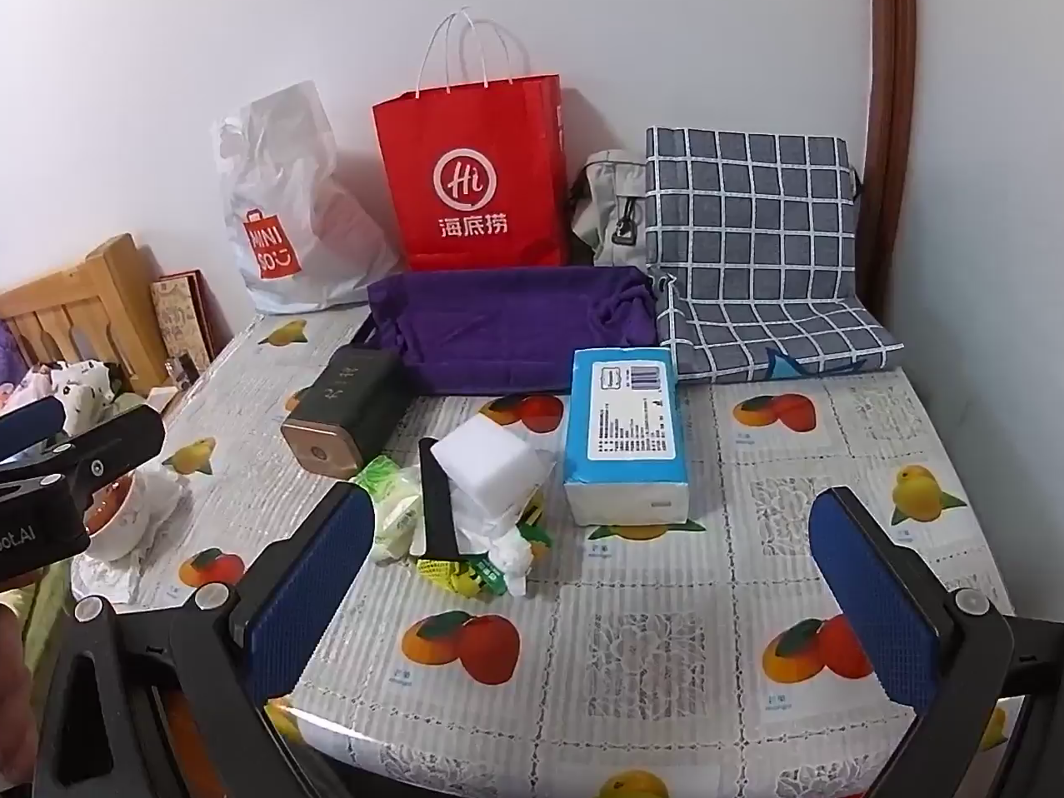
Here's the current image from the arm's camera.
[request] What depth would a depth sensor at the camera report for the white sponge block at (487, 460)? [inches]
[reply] About 13.0 inches.
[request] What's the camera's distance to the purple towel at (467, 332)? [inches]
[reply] It's 24.0 inches away.
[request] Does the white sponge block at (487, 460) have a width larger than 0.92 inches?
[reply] Yes
